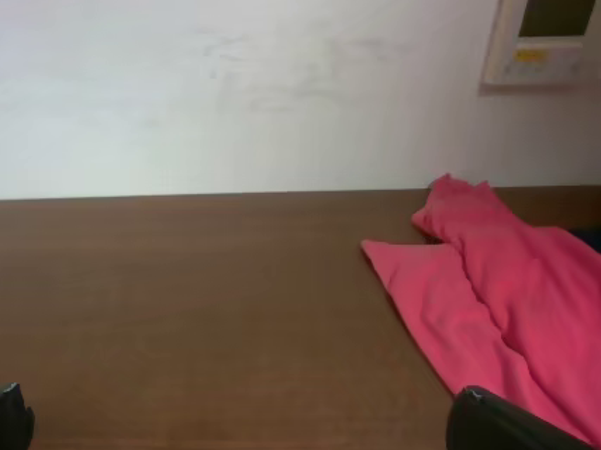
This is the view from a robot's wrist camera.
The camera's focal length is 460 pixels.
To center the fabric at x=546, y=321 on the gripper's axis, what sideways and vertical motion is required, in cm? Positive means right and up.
[+24.0, -13.3]
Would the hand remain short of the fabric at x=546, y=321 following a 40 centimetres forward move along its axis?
No
